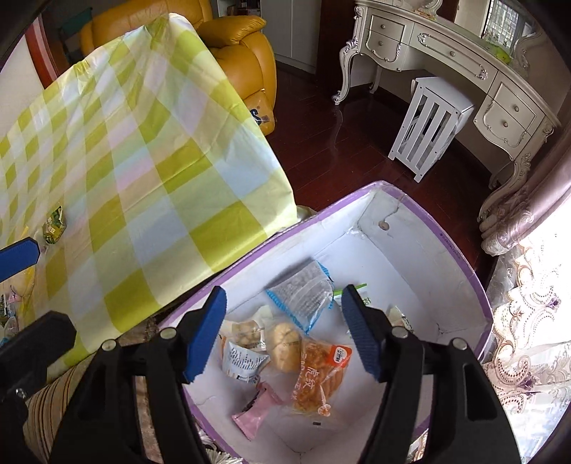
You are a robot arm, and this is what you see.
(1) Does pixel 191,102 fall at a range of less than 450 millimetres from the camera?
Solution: Yes.
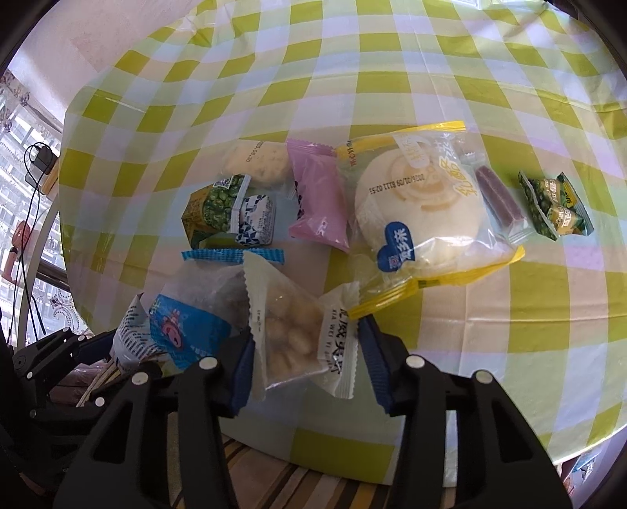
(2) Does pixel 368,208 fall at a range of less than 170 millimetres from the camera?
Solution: Yes.
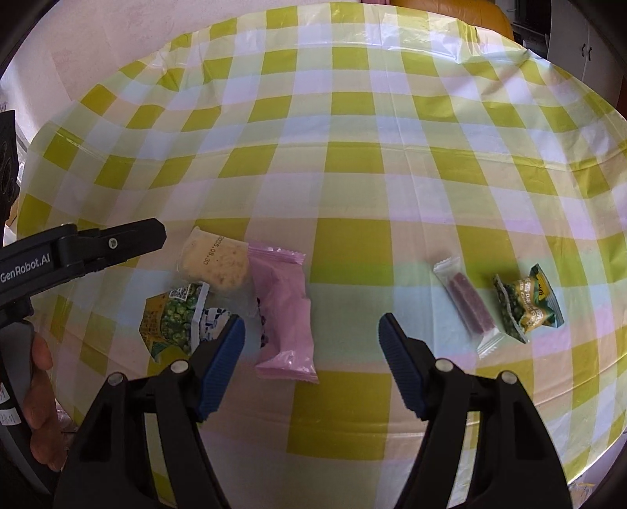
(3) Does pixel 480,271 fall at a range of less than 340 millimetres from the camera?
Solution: Yes.
